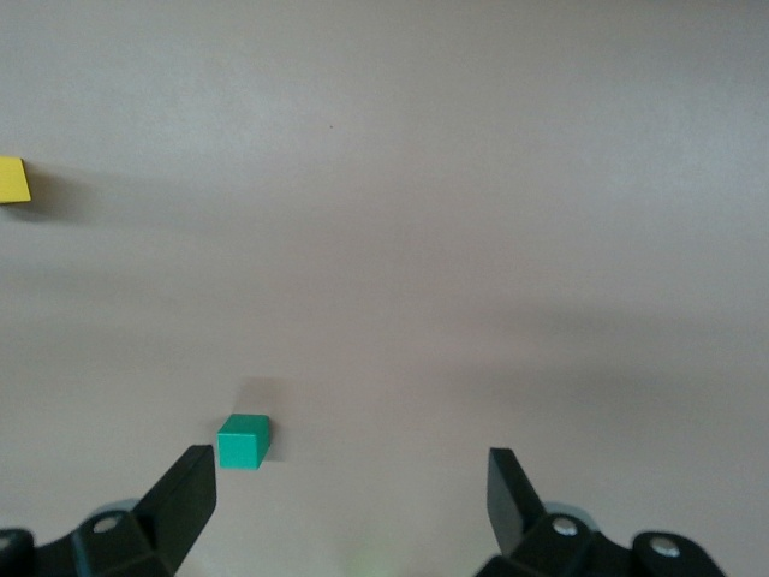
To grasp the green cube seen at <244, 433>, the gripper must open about 6 cm.
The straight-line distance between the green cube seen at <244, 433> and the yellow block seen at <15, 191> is 39 cm.
